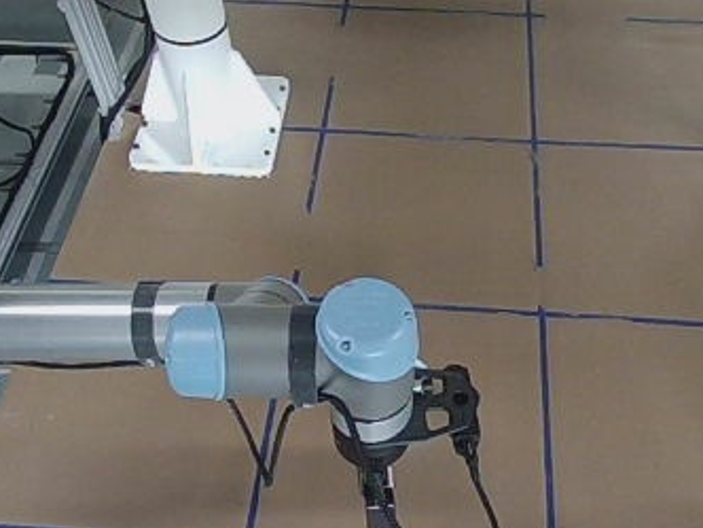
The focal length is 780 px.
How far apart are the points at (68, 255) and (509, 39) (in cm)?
98.9
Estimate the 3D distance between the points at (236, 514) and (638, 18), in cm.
135.0
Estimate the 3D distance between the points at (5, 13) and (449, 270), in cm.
278.0
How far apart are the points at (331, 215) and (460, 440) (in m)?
0.732
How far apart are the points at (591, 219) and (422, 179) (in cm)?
30.7
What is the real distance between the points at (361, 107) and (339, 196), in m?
0.241
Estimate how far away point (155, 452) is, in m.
1.100
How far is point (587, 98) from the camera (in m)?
1.543
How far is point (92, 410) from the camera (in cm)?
113.9
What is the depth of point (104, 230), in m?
1.340
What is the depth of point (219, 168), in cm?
141.4
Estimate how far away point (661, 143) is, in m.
1.465
